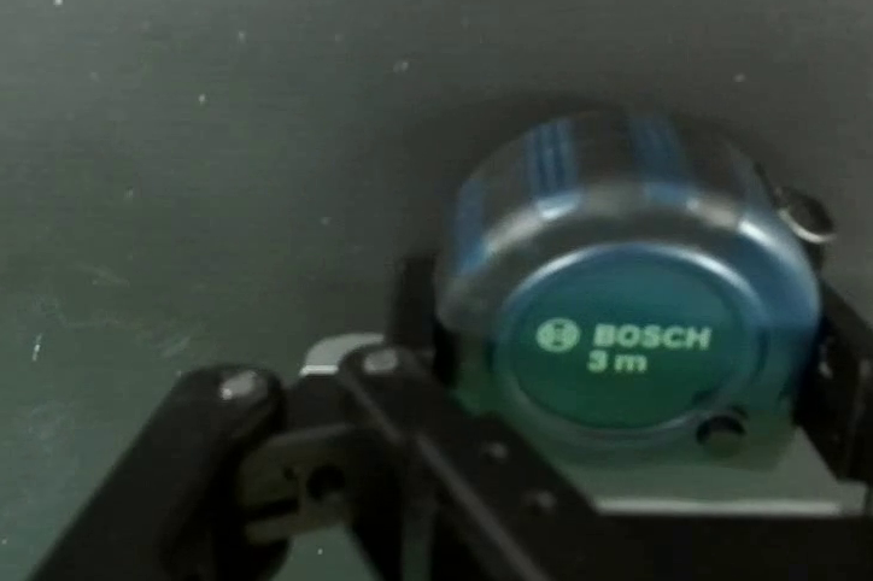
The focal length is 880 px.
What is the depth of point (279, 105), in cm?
16.1
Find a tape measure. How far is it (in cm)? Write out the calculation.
Location: (626, 269)
Opposite edges: (441, 256), (819, 304)
Apparent size = √((819 − 441)² + (304 − 256)²) = 381 px
Real size ≈ 5.8 cm
Depth = focal length × real size / apparent size = 880 × 5.8 / 381 = 13.4 cm
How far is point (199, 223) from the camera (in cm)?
17.5
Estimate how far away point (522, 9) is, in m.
0.149
